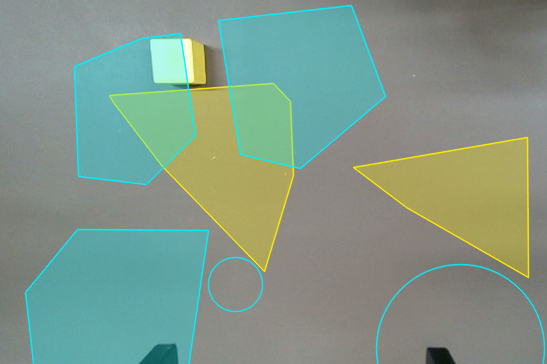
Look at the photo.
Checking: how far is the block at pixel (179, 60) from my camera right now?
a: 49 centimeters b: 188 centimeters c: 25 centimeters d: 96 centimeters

a

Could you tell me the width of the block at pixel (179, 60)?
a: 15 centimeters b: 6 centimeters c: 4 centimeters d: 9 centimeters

b

